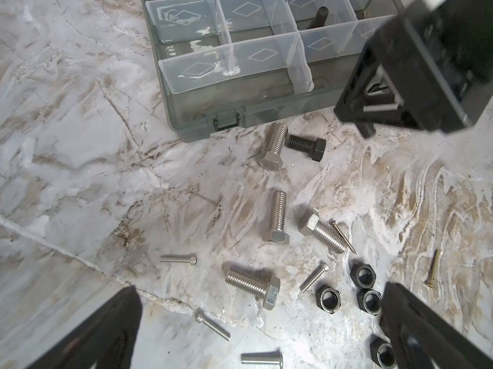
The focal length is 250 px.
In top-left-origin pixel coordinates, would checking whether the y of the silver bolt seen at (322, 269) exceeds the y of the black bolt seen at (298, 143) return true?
yes
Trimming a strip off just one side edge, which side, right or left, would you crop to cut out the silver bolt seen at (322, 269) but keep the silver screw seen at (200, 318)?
right
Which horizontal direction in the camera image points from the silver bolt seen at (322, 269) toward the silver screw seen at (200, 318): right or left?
left
